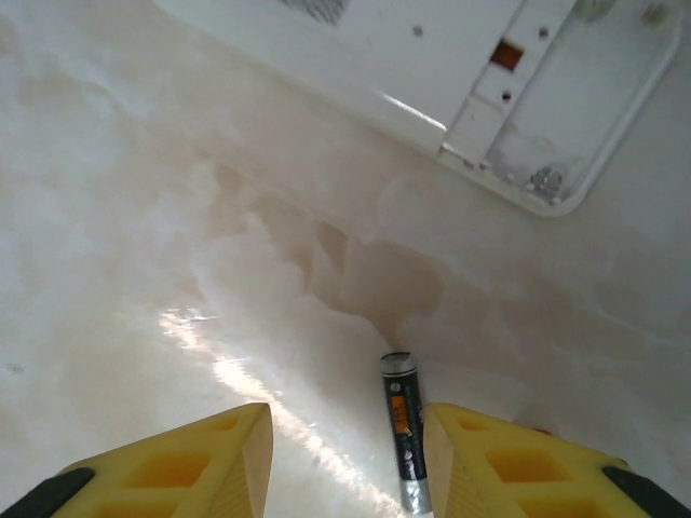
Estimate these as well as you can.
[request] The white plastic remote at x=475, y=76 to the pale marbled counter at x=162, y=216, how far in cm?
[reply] 9.8
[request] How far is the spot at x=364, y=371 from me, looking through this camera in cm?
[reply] 12.2
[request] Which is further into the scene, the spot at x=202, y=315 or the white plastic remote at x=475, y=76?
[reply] spot at x=202, y=315
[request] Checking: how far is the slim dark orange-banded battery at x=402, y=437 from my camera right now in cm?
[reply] 11.3
